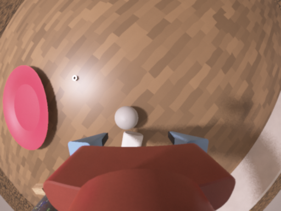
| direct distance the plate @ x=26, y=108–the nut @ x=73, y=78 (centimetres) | 17.0 |
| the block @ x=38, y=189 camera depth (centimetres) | 22.6 |
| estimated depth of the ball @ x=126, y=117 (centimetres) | 19.0 |
